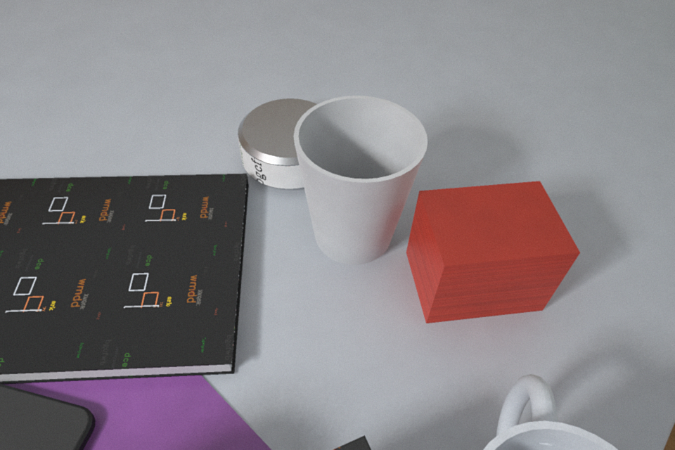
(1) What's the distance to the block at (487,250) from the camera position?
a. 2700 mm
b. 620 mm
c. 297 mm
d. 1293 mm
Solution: c. 297 mm
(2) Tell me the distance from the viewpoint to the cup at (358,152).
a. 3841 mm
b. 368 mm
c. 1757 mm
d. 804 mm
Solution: b. 368 mm
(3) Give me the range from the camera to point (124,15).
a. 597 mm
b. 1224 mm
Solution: a. 597 mm
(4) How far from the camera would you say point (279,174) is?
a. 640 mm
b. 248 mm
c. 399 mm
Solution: c. 399 mm
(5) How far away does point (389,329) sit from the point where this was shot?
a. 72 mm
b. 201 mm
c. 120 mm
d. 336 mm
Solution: d. 336 mm
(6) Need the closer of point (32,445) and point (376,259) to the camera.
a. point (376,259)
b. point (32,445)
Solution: b. point (32,445)
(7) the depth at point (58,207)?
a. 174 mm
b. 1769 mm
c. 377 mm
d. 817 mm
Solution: c. 377 mm
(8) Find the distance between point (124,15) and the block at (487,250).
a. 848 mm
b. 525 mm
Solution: b. 525 mm
